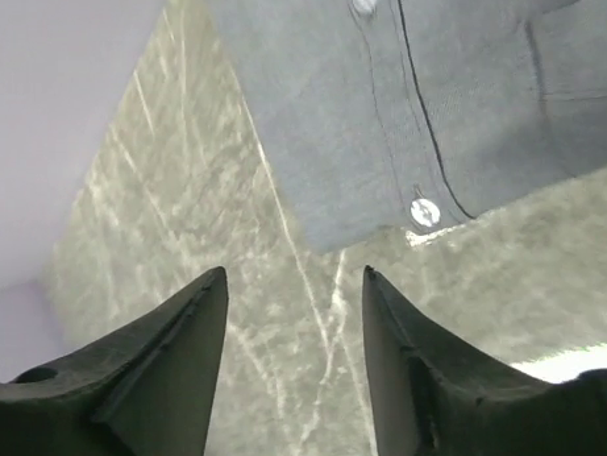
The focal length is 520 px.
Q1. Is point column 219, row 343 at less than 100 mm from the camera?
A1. No

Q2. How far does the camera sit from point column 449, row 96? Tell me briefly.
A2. 198 mm from the camera.

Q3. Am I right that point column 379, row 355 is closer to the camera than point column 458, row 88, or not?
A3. Yes

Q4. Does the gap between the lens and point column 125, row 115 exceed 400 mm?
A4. Yes

